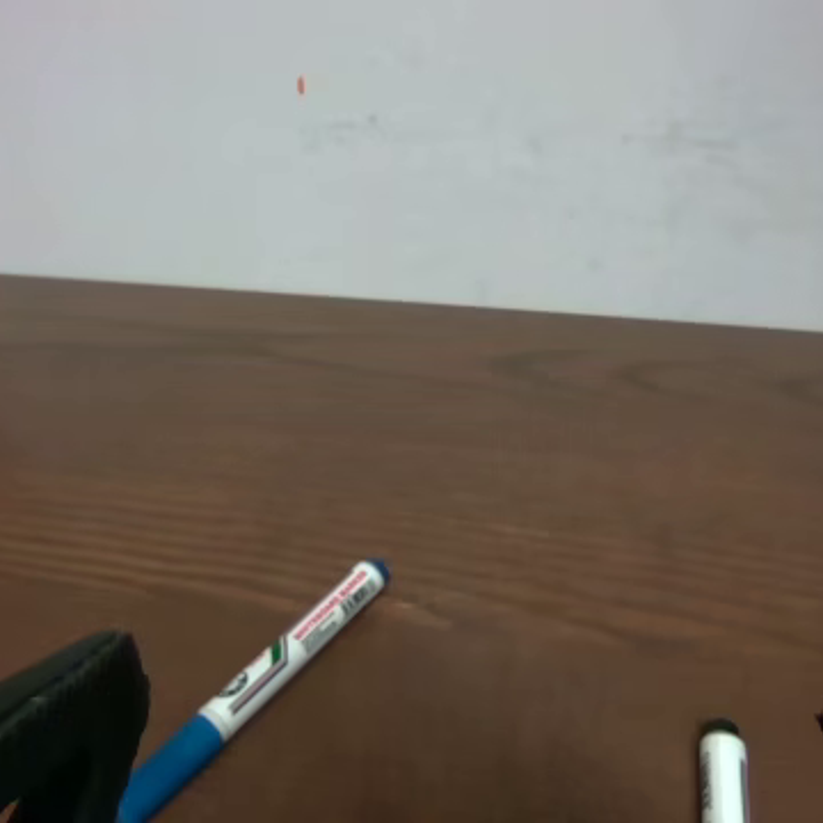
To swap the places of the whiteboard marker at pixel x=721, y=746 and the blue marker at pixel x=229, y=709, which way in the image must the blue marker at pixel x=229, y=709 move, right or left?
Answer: right
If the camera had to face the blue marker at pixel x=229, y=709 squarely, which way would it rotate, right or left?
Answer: left
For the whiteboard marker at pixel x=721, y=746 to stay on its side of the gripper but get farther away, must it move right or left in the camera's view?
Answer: right
